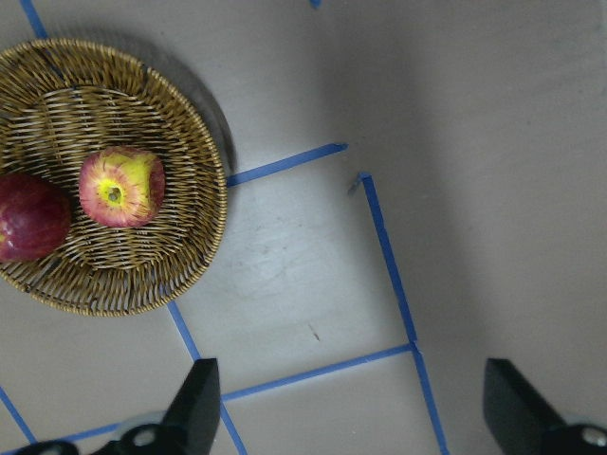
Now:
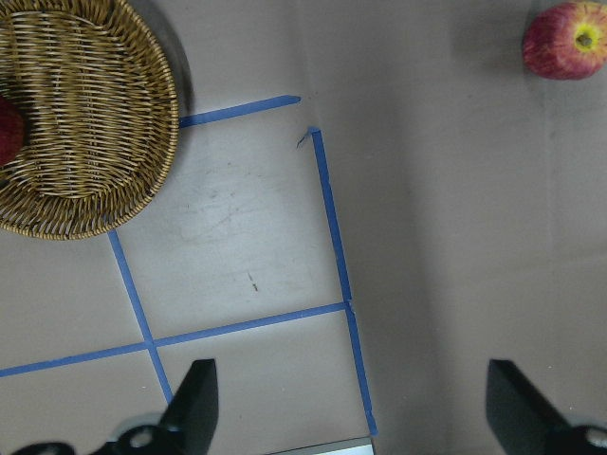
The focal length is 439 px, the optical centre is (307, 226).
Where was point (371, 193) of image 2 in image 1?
[430, 232]
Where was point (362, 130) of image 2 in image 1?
[416, 169]
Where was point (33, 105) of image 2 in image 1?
[76, 183]
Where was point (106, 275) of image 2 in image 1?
[166, 338]
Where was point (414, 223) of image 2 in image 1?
[479, 258]
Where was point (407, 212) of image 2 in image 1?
[470, 248]
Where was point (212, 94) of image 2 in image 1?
[255, 150]
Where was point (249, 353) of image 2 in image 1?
[316, 400]
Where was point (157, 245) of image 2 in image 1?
[214, 305]
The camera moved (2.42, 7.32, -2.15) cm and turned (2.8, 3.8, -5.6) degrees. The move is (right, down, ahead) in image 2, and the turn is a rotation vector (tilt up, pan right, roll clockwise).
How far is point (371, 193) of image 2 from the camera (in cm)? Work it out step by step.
In image 1: (430, 232)
Lens distortion: small
Without the rotation = (430, 232) rotated by (-2.8, -3.8, 5.6) degrees = (397, 264)
Parallax in y = 264 - 193 = 71 px
Pixels from centre = 264 - 226 = 38 px
Depth = (focal length * move down - pixels from centre * move ahead) / parallax = (439 * 7.32 - 38 * (-2.15)) / 71 = (3213.48 - (-81.7)) / 71 = 3295.18 / 71 = 46.4 cm
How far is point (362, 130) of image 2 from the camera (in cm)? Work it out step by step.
In image 1: (416, 169)
Lens distortion: small
Without the rotation = (416, 169) rotated by (-2.8, -3.8, 5.6) degrees = (389, 201)
Parallax in y = 201 - 130 = 71 px
Pixels from centre = 201 - 226 = -25 px
Depth = (focal length * move down - pixels from centre * move ahead) / parallax = (439 * 7.32 - (-25) * (-2.15)) / 71 = (3213.48 - 53.75) / 71 = 3159.73 / 71 = 44.5 cm
